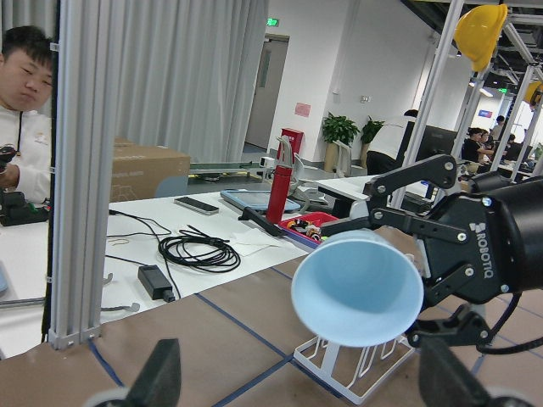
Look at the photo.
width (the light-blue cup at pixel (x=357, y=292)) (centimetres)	8
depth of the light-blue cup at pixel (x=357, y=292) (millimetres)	283
